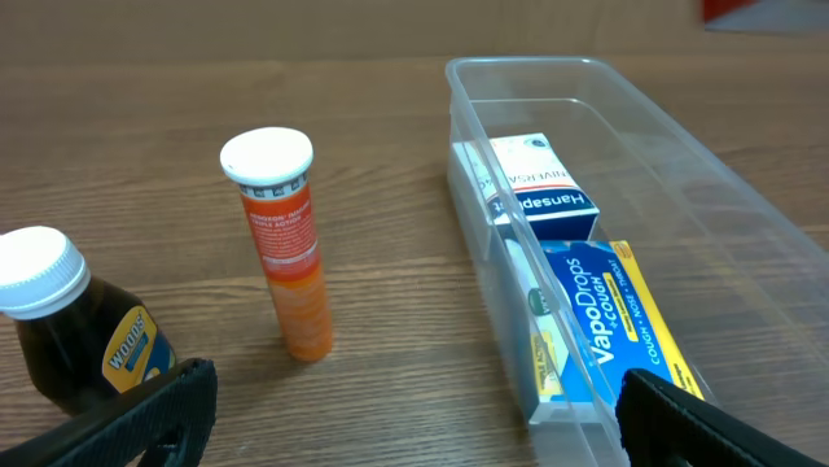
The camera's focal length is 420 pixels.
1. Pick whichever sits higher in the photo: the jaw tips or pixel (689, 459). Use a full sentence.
In the photo, the jaw tips appear higher than pixel (689, 459).
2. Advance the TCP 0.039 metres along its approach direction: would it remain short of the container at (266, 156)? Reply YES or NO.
YES.
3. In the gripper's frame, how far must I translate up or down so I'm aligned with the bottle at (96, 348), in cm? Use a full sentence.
In the tool frame, the vertical correction needed to align with the bottle at (96, 348) is 4.3 centimetres down.
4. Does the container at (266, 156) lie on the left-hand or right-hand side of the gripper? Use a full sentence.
Relative to the gripper, the container at (266, 156) is on the left.
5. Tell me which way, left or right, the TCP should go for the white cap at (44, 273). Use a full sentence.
With respect to the fingers, the white cap at (44, 273) is located on the left.
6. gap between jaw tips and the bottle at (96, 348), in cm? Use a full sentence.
Measured from the fingertips, the bottle at (96, 348) is 14.9 centimetres away.
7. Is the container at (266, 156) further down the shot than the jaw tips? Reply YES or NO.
NO.
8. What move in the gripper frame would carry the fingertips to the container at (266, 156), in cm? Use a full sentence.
The fingertips will meet the container at (266, 156) after a gripper-frame move of 5.5 centimetres left, 3.0 centimetres up and 8.0 centimetres forward.
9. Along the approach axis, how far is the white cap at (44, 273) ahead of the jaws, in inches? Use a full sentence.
To be level with the white cap at (44, 273), the gripper must still advance 2.1 inches.
